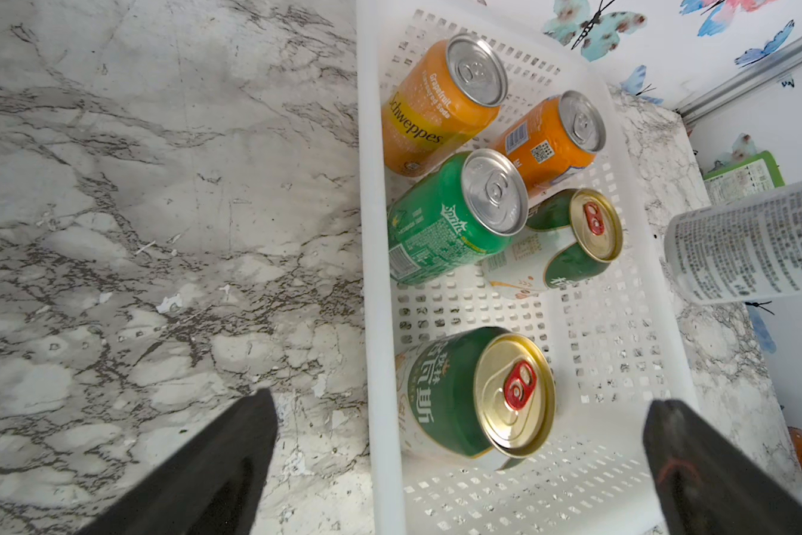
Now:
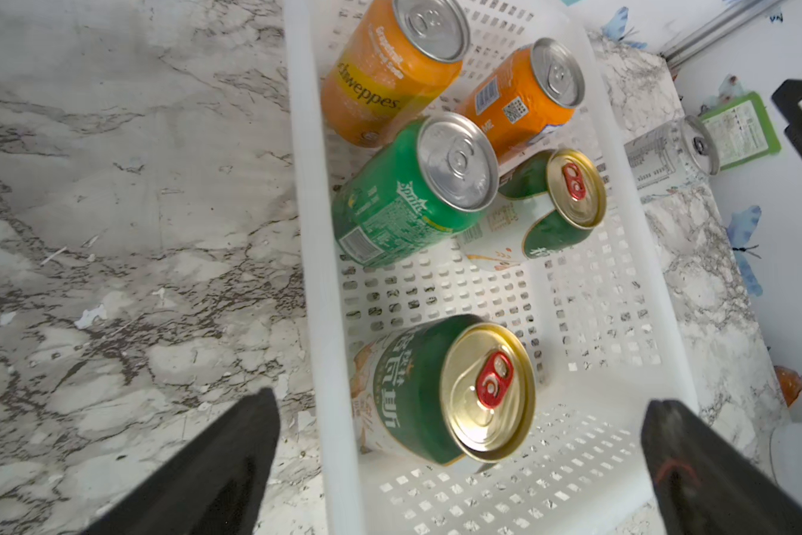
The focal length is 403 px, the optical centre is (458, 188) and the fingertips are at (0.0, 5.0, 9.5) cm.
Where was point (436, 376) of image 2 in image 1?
[469, 376]
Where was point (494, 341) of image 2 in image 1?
[520, 351]
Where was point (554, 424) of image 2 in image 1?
[565, 451]
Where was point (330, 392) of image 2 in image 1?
[380, 384]
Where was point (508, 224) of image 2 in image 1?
[532, 254]
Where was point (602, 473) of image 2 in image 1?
[613, 495]
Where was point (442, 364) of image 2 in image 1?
[475, 365]
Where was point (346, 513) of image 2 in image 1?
[391, 502]
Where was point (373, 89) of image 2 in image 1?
[421, 125]
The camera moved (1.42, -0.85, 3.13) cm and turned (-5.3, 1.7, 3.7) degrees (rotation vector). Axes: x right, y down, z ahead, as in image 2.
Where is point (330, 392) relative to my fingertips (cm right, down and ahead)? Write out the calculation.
In image 1: (380, 384)
Lens distortion: small
With the camera's turn undone = (380, 384) rotated by (5.3, -1.7, -3.7) degrees = (382, 345)
Disparity in x = 382 - 330 = 52 px
Pixels from centre = 382 - 458 = -76 px
Depth = (focal length · move right - pixels from centre · move ahead) / disparity = (403 · 1.42 - (-76) · 3.13) / 52 = (572.26 - (-237.88)) / 52 = 810.14 / 52 = 15.6 cm
Right of the camera ≈ -5.0 cm
Down from the camera ≈ 7.4 cm
Offset = (right, down, depth) - fingertips = (-5.0, 7.4, 15.6) - (0.0, 5.0, 9.5) = (-5.0, 2.4, 6.1) cm
Between the fingers? no
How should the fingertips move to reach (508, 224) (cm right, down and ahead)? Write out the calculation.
In image 1: (532, 254)
Lens distortion: small
With the camera's turn undone = (532, 254) rotated by (5.3, -1.7, -3.7) degrees = (522, 212)
Disparity in x = 522 - 508 = 14 px
Pixels from centre = 522 - 458 = 64 px
Depth = (focal length · move right - pixels from centre · move ahead) / disparity = (403 · 1.42 - 64 · 3.13) / 14 = (572.26 - 200.32) / 14 = 371.94 / 14 = 26.6 cm
Right of the camera ≈ 3.3 cm
Down from the camera ≈ 2.2 cm
Offset = (right, down, depth) - fingertips = (3.3, 2.2, 26.6) - (0.0, 5.0, 9.5) = (3.3, -2.8, 17.1) cm
Between the fingers? no
